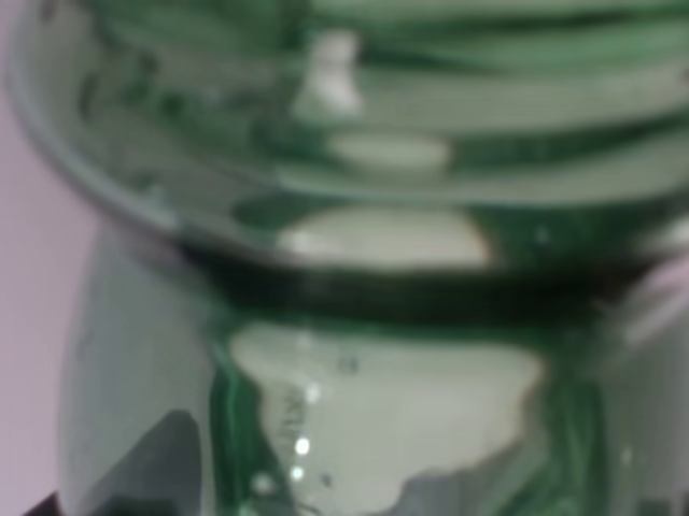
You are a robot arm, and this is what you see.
camera to the spot at (19,321) distance pls

It's 27.4cm away.

how far away is the spot at (27,452) from the camera in this shot

Estimated at 26.4cm.

How far apart are the spot at (34,280) and the spot at (39,439) in real space, point to point?

Just about 6.5cm.

the depth at the spot at (39,439)?

26.5cm or so.

